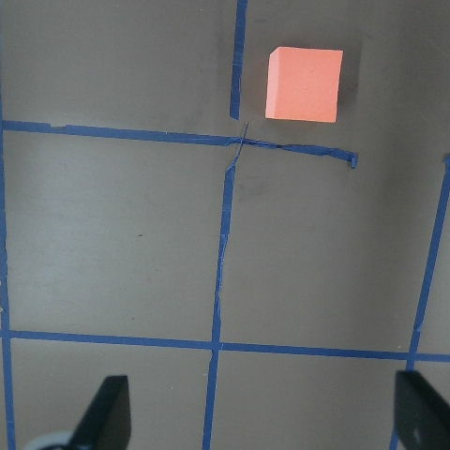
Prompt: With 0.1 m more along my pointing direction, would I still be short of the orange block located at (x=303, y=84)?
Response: yes

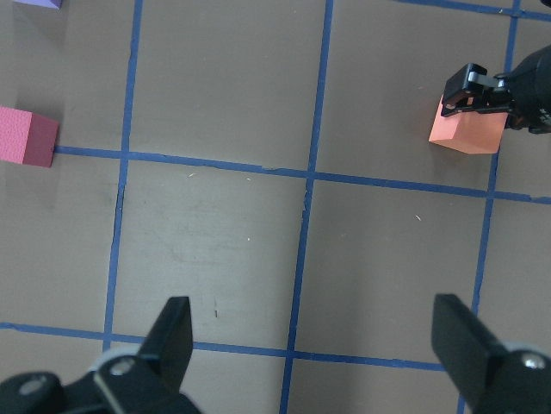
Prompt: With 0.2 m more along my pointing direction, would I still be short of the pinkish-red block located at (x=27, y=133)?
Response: yes

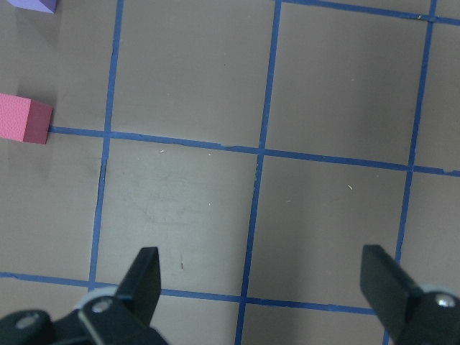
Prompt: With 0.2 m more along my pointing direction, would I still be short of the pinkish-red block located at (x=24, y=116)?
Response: yes

